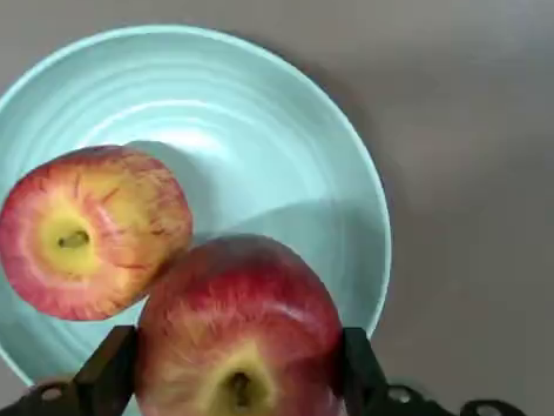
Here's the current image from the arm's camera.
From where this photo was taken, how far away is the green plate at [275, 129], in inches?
8.1 in
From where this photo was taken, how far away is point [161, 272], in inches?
6.9 in
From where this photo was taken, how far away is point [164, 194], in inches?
7.1 in
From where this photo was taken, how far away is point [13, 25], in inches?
8.3 in
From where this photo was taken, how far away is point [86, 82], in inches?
8.0 in
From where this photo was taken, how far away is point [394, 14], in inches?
8.1 in
